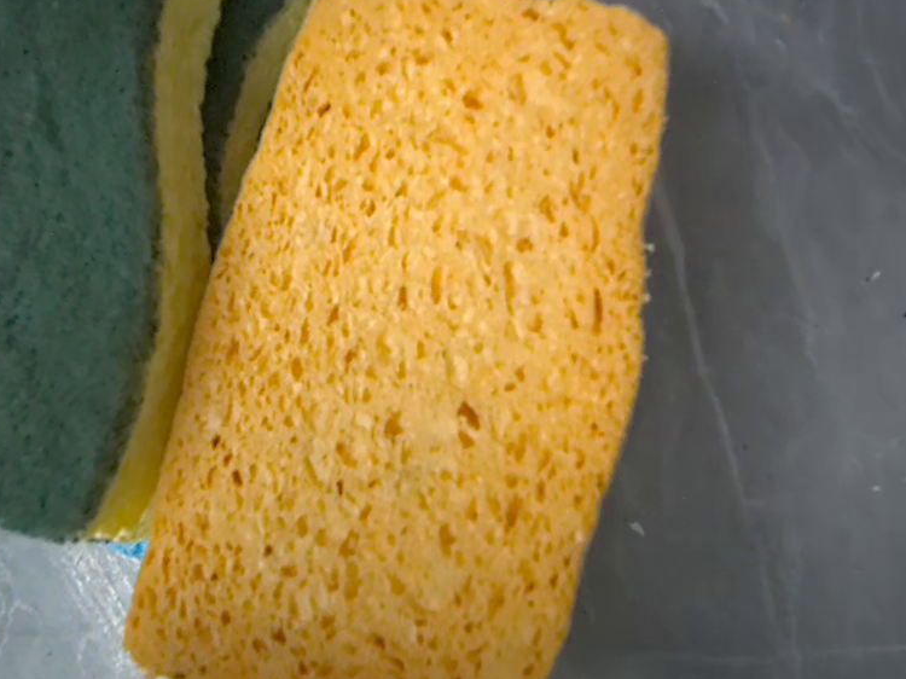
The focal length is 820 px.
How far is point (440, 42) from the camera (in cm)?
13.3
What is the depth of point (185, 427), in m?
0.124
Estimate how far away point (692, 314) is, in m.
0.176
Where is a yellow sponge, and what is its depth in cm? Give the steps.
Pixel: (411, 377)
Opposite edges: (200, 313), (627, 419)
Apparent size = √((627 - 200)² + (419 - 313)²) = 440 px
Real size ≈ 6.6 cm
Depth = focal length · real size / apparent size = 820 · 6.6 / 440 = 12.3 cm
